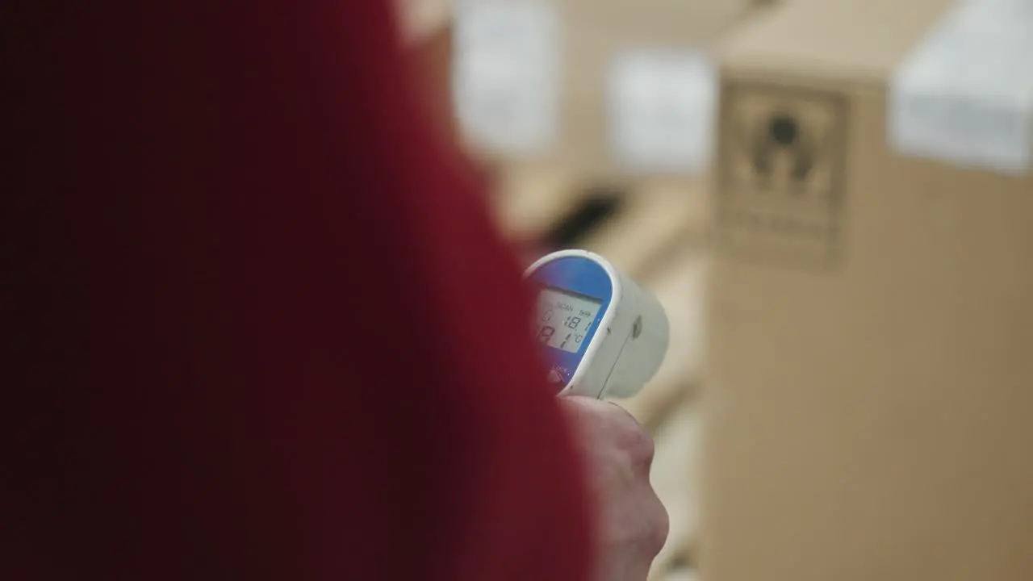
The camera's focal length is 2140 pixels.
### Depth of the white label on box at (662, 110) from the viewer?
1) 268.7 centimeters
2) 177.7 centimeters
2) 177.7 centimeters

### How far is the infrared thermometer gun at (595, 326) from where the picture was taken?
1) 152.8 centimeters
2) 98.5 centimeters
2) 98.5 centimeters

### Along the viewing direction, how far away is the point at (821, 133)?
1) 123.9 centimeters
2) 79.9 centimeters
1) 123.9 centimeters

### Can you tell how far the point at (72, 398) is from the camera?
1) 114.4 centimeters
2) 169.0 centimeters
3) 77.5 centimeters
3) 77.5 centimeters

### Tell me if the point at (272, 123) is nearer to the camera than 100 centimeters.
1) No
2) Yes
2) Yes

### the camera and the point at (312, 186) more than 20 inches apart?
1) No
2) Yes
2) Yes

